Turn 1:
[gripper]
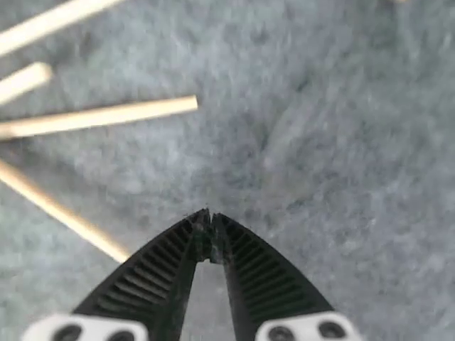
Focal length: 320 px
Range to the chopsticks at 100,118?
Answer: Its depth is about 11.3cm.
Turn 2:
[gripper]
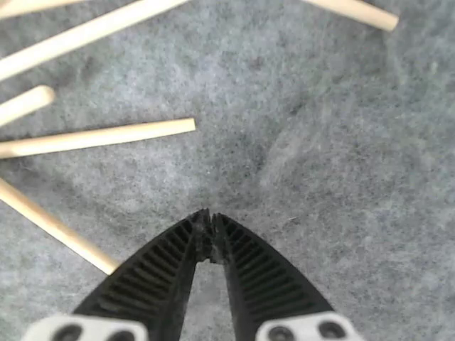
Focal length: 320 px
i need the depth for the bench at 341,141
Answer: The camera is 11.9cm from the bench at 341,141.
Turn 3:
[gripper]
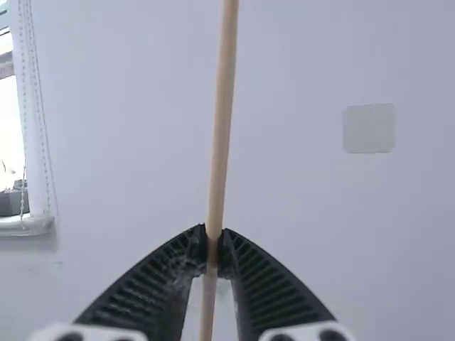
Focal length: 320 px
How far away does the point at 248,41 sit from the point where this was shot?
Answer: It's 43.1cm away.
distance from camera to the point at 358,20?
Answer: Estimated at 38.6cm.
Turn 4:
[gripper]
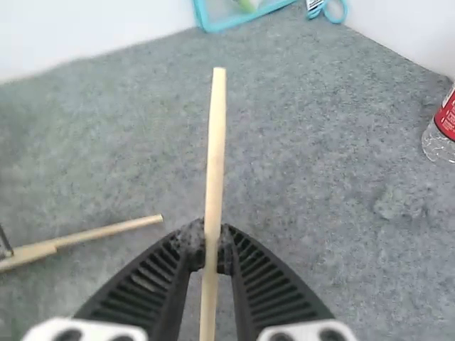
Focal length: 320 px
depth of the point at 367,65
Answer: It's about 42.4cm away.
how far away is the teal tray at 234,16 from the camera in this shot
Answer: 49.7cm from the camera.
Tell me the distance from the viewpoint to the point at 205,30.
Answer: 47.9cm or so.
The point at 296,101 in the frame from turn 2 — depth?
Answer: Roughly 11.6cm.
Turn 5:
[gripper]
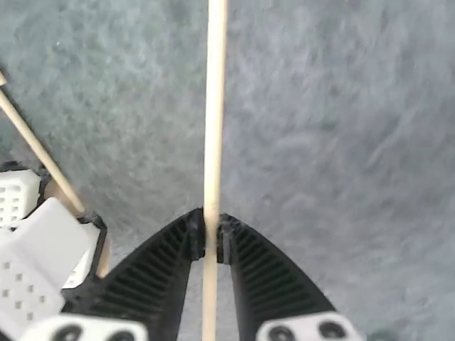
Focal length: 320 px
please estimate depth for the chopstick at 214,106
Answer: The chopstick at 214,106 sits about 11.7cm away.
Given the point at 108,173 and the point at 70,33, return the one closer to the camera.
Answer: The nearer one is the point at 70,33.
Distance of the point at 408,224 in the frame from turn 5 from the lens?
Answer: 22.9cm, roughly.
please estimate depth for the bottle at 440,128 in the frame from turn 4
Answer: It's roughly 30.9cm from the lens.
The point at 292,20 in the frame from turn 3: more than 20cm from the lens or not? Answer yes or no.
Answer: yes
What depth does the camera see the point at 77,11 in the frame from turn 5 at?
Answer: Approximately 17.7cm.
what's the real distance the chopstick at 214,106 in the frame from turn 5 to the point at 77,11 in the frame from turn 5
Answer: I'd say 11.9cm.
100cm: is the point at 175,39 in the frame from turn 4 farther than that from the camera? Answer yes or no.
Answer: no
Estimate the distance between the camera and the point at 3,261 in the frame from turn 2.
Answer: 13.0cm.
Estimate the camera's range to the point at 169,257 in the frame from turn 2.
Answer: Maybe 9.8cm.
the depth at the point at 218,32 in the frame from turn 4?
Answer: Roughly 48.0cm.
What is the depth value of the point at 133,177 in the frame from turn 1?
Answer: Approximately 12.3cm.
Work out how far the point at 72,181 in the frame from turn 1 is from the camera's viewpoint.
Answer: The camera is 12.3cm from the point at 72,181 in the frame from turn 1.
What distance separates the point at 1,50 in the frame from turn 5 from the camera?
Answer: Roughly 18.9cm from the viewpoint.
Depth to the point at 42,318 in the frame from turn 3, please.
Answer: It's about 64.7cm away.
